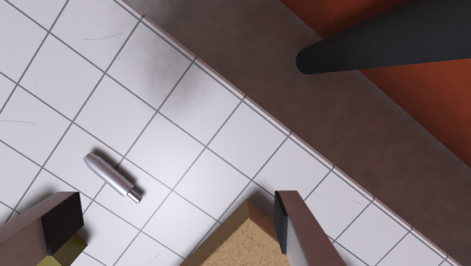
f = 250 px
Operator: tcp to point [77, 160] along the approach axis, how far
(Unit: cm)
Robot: Approximately 7.9 cm.
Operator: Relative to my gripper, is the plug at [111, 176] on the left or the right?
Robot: Left!
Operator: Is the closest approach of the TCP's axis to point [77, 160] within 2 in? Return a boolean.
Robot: false
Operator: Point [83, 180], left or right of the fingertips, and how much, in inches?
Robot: Around 3.4 in to the left.
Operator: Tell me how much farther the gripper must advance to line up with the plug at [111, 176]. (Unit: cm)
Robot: 7.0 cm forward.
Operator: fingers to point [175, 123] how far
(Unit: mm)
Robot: That's about 85 mm.
